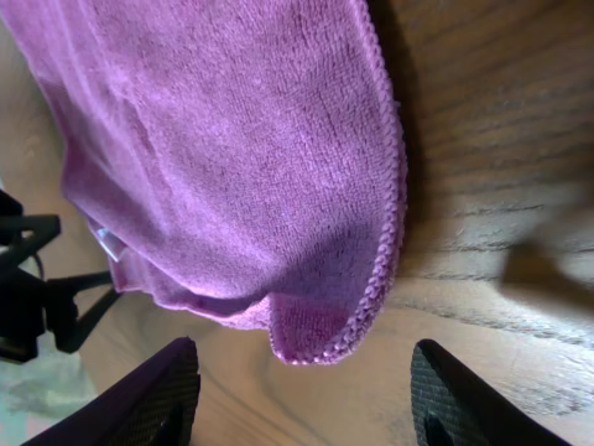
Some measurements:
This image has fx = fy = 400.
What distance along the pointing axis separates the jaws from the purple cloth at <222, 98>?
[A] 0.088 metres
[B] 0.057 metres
[A]
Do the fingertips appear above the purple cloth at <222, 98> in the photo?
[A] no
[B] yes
[A]
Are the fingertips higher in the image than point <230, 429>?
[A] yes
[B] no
[A]
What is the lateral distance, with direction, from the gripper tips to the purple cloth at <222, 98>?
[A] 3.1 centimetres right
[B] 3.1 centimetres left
[B]
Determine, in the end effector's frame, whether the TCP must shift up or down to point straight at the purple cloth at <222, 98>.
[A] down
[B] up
[B]
